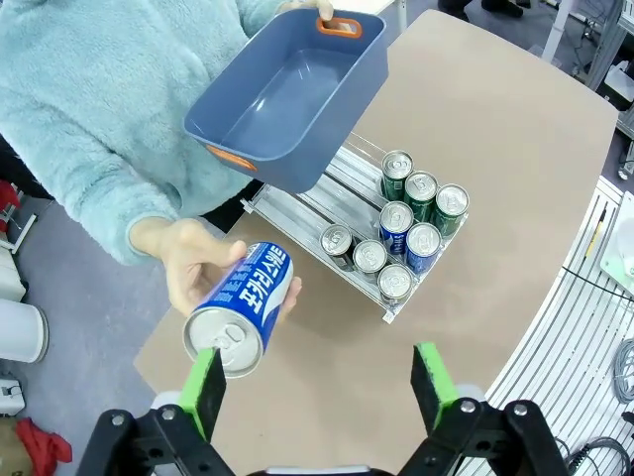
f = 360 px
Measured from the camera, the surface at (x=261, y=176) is 46 centimeters away.
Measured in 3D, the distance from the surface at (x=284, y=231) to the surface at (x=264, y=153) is 23 centimeters.
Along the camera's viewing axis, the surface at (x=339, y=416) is 59 centimeters out.
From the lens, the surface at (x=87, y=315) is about 177 centimeters away.
